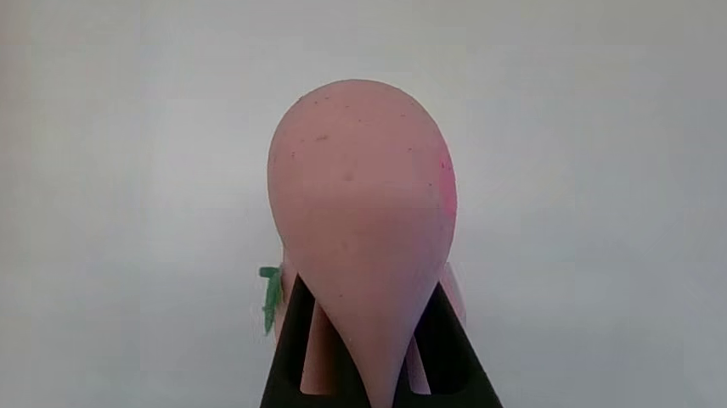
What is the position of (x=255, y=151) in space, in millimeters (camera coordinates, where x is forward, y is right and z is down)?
(245, -49, -23)

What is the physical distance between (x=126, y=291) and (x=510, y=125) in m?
0.186

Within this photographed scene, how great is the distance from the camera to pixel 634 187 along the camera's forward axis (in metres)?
0.256

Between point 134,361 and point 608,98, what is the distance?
241mm

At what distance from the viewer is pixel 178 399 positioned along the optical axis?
8.96 inches

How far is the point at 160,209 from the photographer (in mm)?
237

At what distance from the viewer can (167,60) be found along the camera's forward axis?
0.246m

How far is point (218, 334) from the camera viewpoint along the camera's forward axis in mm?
232

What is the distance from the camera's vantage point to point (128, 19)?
247mm

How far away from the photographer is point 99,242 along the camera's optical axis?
0.766 feet

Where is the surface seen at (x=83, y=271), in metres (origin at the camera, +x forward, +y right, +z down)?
(0.231, -0.125, 0.030)

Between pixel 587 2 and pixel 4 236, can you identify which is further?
pixel 587 2

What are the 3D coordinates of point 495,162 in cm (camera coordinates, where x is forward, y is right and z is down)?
(25.2, 5.7, -1.8)

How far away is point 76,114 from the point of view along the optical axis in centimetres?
23.9

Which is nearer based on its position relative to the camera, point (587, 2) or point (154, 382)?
point (154, 382)

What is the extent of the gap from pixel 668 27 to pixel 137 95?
24.1cm

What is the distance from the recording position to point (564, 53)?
0.856ft

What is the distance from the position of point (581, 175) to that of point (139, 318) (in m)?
0.205

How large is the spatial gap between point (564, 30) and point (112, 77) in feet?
0.673
